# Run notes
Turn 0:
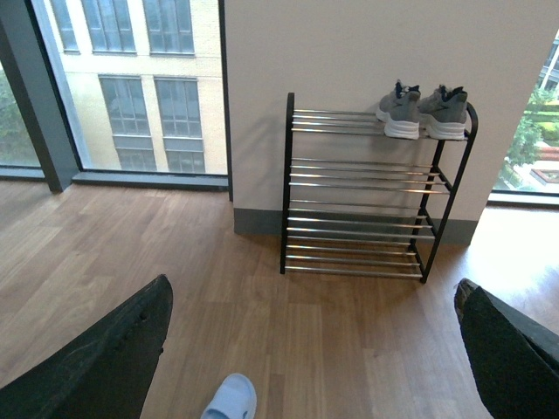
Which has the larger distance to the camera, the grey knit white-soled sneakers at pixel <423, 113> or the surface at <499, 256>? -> Checking the grey knit white-soled sneakers at pixel <423, 113> against the surface at <499, 256>, the farther from the camera turns out to be the surface at <499, 256>.
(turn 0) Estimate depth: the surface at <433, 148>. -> In camera coordinates, the surface at <433, 148> has a depth of 1117 millimeters.
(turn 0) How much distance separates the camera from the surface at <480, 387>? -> The distance between the lens and the surface at <480, 387> is 88 millimeters.
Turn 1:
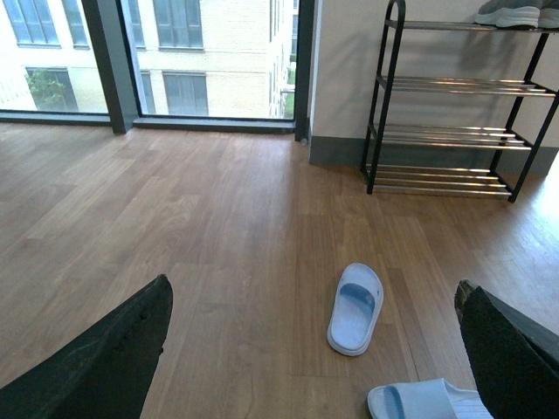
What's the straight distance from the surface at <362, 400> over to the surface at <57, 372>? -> The segment joining the surface at <362, 400> and the surface at <57, 372> has a length of 624 millimeters.
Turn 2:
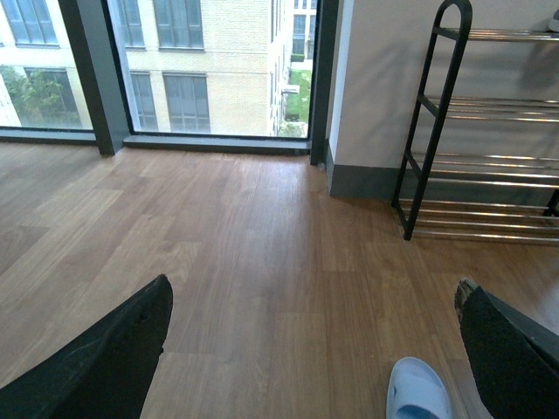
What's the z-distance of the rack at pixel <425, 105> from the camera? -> The rack at pixel <425, 105> lies at roughly 858 millimeters from the camera.
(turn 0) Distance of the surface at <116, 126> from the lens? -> The surface at <116, 126> is at a depth of 1705 millimeters.
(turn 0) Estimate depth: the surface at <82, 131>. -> The surface at <82, 131> is at a depth of 1728 millimeters.
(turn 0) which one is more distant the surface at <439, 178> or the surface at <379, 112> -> Ranking the surface at <439, 178> and the surface at <379, 112> by depth, the farther comes out as the surface at <439, 178>.
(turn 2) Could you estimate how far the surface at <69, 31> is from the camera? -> Looking through the camera, the surface at <69, 31> is about 1268 millimeters away.
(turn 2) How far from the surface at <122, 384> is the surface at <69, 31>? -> The distance separating the surface at <69, 31> and the surface at <122, 384> is roughly 1570 millimeters.
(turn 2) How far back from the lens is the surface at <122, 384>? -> Looking through the camera, the surface at <122, 384> is about 75 millimeters away.
